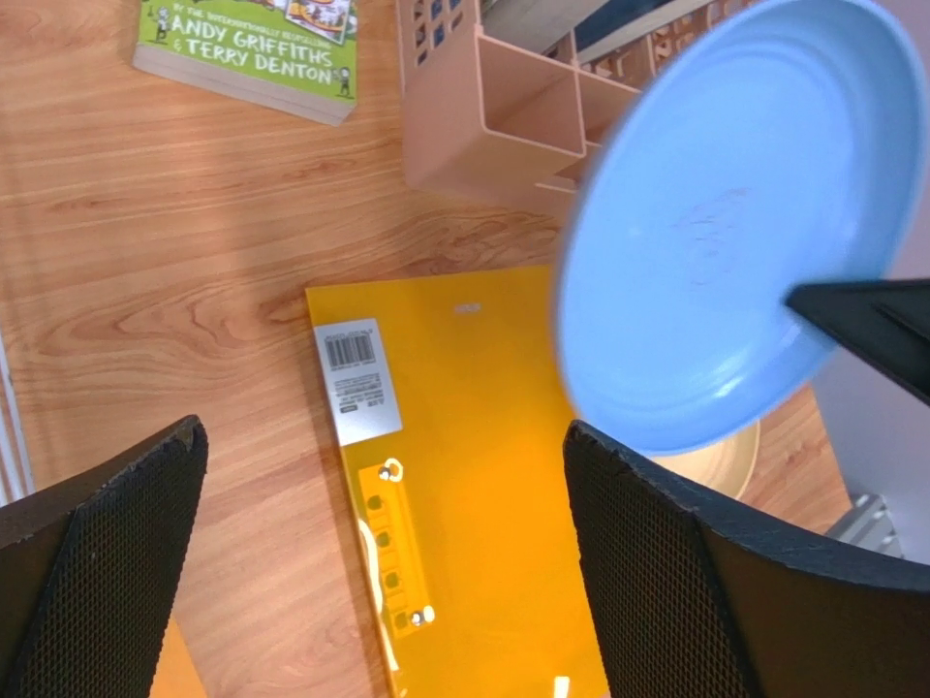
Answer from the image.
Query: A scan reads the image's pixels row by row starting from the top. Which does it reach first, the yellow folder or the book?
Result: the book
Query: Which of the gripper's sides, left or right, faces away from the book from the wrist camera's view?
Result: right
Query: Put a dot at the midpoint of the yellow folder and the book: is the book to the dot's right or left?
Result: left
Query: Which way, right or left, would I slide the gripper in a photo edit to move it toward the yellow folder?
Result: right
